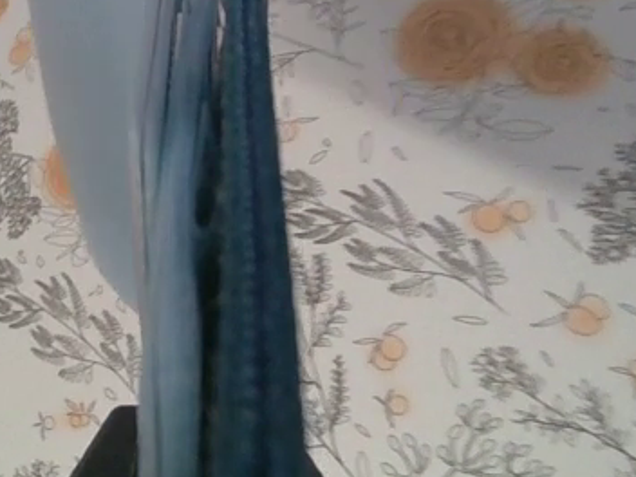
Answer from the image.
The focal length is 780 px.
the spot at <277, 78> camera depth: 33.9 centimetres
direct distance the spot at <595, 289>–the spot at <288, 470>: 23.8 centimetres
nearer of the spot at <495, 416> and the spot at <288, 470>: the spot at <288, 470>
camera depth of the spot at <568, 46>: 31.4 centimetres
est. distance the spot at <495, 416> to the spot at <568, 46>: 14.3 centimetres
distance camera to the spot at <595, 289>: 29.1 centimetres
